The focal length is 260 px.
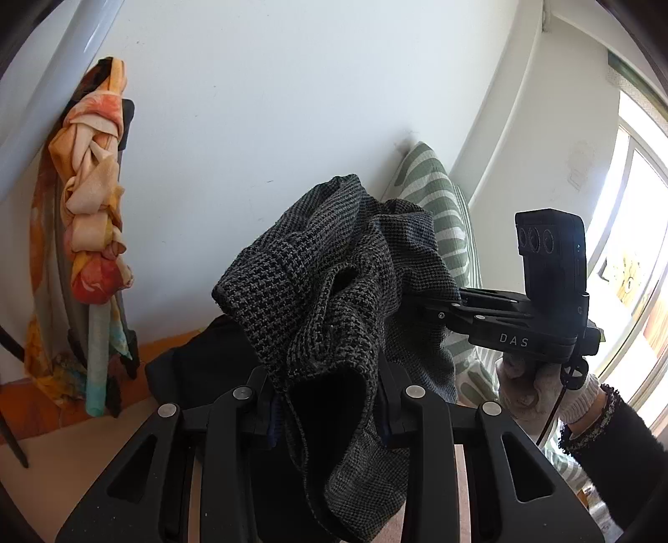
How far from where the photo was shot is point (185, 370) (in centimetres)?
21.3

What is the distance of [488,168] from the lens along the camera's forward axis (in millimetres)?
806

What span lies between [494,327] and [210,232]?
0.318 meters

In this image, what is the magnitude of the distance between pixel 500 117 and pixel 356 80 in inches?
31.97

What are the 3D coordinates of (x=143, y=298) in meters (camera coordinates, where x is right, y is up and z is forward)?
(-0.235, -0.025, 0.260)

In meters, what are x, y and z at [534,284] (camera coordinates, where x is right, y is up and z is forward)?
(0.159, -0.005, 0.153)

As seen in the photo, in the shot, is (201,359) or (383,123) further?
(383,123)

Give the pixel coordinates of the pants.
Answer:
(321, 301)

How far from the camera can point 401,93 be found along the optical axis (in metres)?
0.398

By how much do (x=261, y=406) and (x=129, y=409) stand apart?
25.7 cm

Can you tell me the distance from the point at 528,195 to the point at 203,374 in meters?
1.410

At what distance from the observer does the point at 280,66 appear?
22.3 centimetres

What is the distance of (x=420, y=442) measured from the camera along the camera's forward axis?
5.4cm

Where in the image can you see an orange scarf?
(96, 233)

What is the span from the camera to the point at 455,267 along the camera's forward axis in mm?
496

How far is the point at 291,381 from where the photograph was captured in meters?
0.080

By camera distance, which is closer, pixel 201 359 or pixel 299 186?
pixel 201 359

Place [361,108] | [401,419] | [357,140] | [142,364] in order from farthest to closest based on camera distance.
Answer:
[357,140]
[361,108]
[142,364]
[401,419]

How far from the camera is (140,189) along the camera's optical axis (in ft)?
0.646
